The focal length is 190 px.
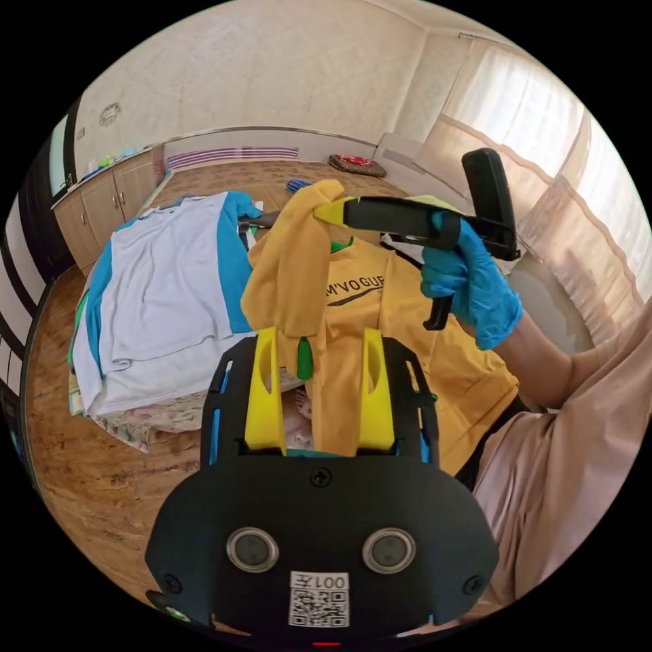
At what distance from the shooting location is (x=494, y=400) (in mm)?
257

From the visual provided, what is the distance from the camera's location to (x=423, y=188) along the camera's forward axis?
1327mm

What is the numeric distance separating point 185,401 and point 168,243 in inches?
15.78

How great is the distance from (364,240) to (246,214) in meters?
0.396

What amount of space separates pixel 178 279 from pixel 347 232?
0.533m

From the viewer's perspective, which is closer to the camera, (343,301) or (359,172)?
(343,301)

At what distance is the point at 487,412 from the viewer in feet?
0.813

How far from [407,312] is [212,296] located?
407mm

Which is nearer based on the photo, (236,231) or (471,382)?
(471,382)

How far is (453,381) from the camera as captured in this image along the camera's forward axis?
0.308 meters

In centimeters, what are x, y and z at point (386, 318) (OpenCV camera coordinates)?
(11.8, -2.4, 37.8)

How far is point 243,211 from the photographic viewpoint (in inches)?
18.92

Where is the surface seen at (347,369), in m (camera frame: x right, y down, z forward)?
(0.030, 0.063, 0.300)

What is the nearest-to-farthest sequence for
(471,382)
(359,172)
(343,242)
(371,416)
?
(371,416) → (471,382) → (343,242) → (359,172)

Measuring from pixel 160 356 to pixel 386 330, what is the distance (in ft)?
1.390

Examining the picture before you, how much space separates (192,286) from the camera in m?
0.321

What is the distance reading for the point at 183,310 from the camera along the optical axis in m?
0.298

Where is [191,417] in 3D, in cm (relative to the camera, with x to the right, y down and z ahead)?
(-33.6, 21.2, 36.7)

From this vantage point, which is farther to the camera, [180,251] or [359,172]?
[359,172]

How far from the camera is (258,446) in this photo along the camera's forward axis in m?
0.059

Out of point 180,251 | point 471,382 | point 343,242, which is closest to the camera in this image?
point 471,382

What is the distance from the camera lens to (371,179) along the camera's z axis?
1.410 m

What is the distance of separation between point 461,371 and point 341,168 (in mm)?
1902
